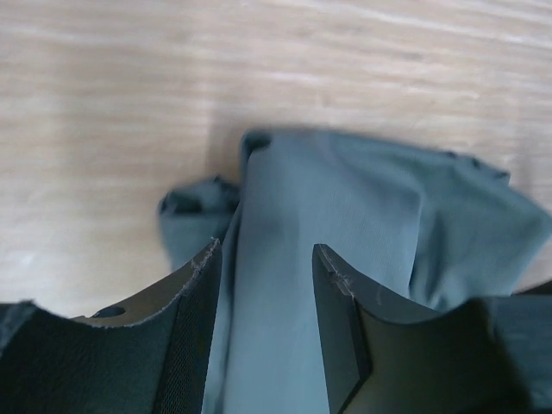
### Find out if the spot at pixel (x=478, y=273) is farther than 100 millimeters from the camera
Format: JSON
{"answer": true}

### The spot at pixel (x=407, y=311) or the spot at pixel (x=179, y=232), which one's closer? Format: JSON
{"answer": "spot at pixel (x=407, y=311)"}

### which is deeper the spot at pixel (x=403, y=63) or the spot at pixel (x=185, y=129)
Format: JSON
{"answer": "spot at pixel (x=403, y=63)"}

### What's the depth to the spot at pixel (x=295, y=119) in millimeters? Format: JSON
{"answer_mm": 209}

